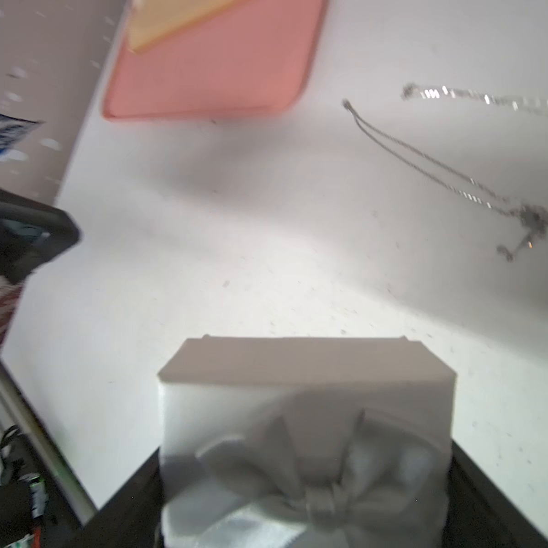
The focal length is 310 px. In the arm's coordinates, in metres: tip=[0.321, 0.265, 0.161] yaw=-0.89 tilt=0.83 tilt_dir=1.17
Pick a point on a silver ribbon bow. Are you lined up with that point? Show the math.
Silver ribbon bow: pixel (355, 520)
Where the gripper would land, going straight down: (310, 446)
Offset right in the image ≈ 0.019 m
Offset up in the image ≈ -0.009 m
Image right, in the arm's axes = (cos(yaw), sin(yaw)) = (cos(-0.89), sin(-0.89)) = (0.629, -0.777)
Image up, in the arm's axes = (-sin(yaw), cos(yaw)) = (0.777, 0.629)
Move = offset right × image right + offset up × image up = 0.019 × (0.629, -0.777) + (-0.009) × (0.777, 0.629) = (0.005, -0.020) m
Target = tip + move = (0.321, 0.265) + (0.005, -0.020) = (0.326, 0.245) m
Distance to move = √(0.005² + (-0.020)²) = 0.021 m
Lined up (within 0.02 m)? 0.021 ≥ 0.02, so no
